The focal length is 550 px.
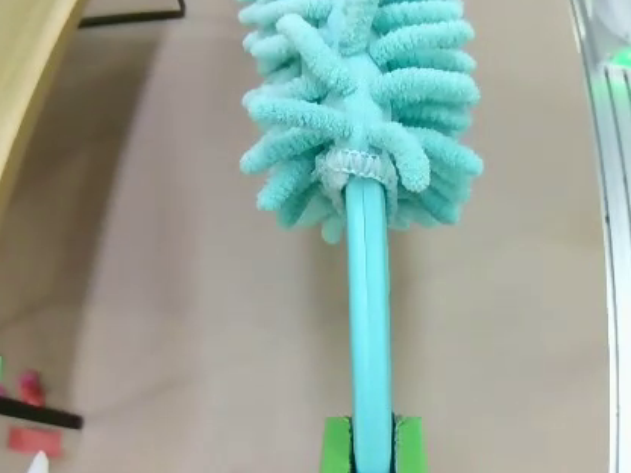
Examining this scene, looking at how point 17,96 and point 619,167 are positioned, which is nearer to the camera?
point 17,96

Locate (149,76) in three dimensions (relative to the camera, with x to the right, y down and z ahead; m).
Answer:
(-0.160, -0.155, 0.500)

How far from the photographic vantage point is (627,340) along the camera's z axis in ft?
1.675

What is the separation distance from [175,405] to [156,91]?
0.935 feet

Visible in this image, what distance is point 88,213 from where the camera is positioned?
0.447 metres

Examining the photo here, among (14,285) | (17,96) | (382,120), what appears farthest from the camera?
(14,285)

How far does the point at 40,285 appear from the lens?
0.424m

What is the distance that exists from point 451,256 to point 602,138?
34.5 centimetres

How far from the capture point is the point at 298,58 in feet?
0.448

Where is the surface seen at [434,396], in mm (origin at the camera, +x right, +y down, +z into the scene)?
(83, 112, 370)

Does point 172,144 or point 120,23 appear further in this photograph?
point 120,23

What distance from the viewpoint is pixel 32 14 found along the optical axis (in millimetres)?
329

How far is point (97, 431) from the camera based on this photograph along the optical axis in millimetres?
374

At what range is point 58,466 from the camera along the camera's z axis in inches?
14.36

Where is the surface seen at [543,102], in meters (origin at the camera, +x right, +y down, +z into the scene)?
(0.205, -0.126, 0.463)

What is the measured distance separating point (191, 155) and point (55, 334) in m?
0.186

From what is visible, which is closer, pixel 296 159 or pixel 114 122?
pixel 296 159

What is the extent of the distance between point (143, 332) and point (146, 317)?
1.2 centimetres

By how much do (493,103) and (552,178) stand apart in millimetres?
86

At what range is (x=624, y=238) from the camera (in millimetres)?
555

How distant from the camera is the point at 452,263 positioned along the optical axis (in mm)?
408

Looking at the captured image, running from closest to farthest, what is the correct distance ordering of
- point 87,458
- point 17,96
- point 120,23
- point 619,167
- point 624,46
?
point 17,96, point 87,458, point 120,23, point 619,167, point 624,46

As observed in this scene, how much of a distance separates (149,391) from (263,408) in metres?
0.087
